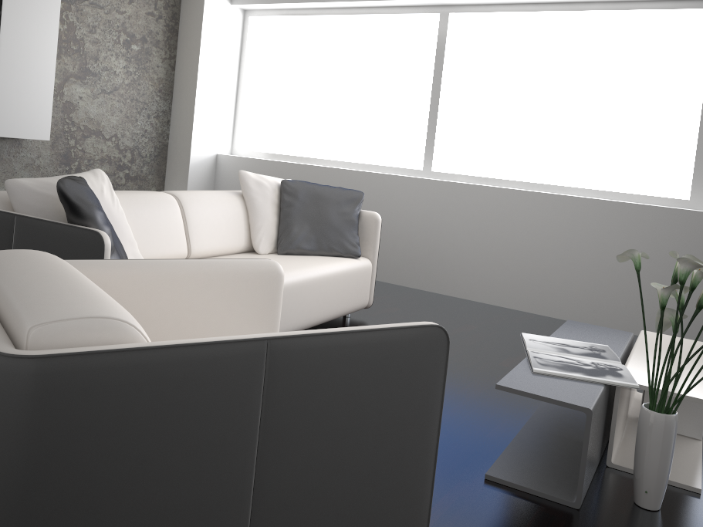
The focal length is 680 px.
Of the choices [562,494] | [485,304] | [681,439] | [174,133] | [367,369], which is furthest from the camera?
[174,133]

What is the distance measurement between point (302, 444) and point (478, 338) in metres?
2.90

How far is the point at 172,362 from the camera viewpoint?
45.0 inches

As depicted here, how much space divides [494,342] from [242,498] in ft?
9.65

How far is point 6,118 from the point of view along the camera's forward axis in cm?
442

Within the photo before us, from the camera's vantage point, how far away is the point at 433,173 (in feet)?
17.9

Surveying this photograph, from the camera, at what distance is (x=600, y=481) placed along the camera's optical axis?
2397 millimetres

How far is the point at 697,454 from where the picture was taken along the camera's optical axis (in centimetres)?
268

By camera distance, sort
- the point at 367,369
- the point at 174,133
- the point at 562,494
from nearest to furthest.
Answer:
the point at 367,369 < the point at 562,494 < the point at 174,133

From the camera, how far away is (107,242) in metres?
2.27

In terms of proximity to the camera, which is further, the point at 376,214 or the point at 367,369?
the point at 376,214

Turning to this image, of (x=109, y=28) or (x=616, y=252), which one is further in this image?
(x=109, y=28)

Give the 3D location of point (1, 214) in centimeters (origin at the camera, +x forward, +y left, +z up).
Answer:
(248, 129, 18)

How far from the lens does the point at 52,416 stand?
104cm

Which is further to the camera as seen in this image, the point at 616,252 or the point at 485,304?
the point at 485,304

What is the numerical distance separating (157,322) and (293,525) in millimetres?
735

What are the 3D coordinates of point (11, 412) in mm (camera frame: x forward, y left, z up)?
(1016, 500, -217)

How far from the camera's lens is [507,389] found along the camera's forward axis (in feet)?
7.35

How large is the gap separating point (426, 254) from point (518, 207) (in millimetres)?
811

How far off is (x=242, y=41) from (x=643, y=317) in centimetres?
504

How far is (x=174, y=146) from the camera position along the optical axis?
6.08 meters

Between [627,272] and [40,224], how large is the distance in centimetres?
372

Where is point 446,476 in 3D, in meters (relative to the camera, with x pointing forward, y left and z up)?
(2.29, -0.31, -0.68)
